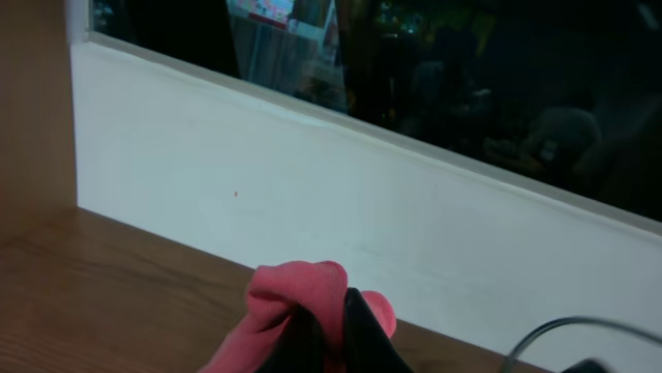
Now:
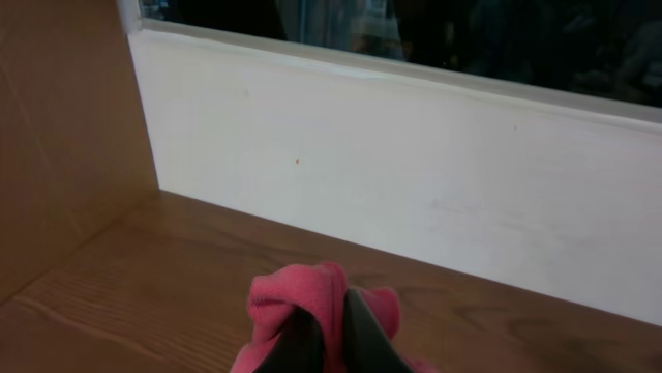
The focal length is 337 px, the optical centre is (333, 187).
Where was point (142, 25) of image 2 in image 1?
[89, 38]
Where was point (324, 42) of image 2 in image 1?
[275, 87]
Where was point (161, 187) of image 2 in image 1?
[80, 204]
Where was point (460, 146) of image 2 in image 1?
[389, 197]
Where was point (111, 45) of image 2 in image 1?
[49, 51]
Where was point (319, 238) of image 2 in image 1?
[248, 272]
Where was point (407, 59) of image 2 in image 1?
[349, 111]
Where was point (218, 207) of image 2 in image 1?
[143, 232]
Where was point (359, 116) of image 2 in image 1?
[300, 159]
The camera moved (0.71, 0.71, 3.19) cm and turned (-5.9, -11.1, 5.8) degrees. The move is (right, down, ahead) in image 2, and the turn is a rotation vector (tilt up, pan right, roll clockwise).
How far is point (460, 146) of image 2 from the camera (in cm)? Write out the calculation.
Match in image 1: (389, 197)
Lens distortion: small
Without the rotation = (389, 197) rotated by (5.9, 11.1, -5.8) degrees = (458, 152)
Disparity in y = 152 - 146 = 6 px, too small to triangulate
Depth: about 57.3 cm
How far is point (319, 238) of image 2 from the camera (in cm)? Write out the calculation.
Match in image 1: (248, 272)
Lens distortion: small
Without the rotation = (248, 272) rotated by (5.9, 11.1, -5.8) degrees = (323, 239)
Disparity in x = 323 - 319 = 4 px, too small to triangulate
Depth: about 74.6 cm
